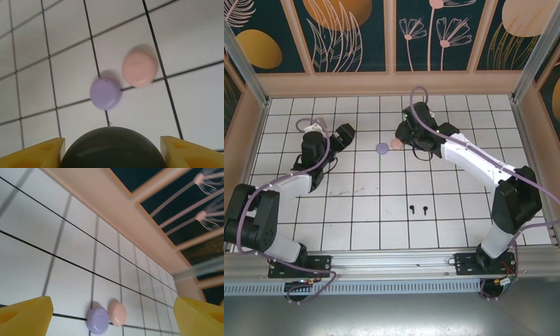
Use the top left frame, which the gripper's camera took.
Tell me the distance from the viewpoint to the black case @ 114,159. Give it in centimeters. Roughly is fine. 7 cm
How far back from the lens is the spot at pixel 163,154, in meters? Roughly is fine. 0.08 m
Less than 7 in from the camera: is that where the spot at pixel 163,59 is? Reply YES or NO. NO
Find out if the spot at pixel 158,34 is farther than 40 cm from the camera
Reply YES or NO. NO
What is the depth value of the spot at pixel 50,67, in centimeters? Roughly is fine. 36 cm
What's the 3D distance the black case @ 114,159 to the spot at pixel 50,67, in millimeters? 316 mm
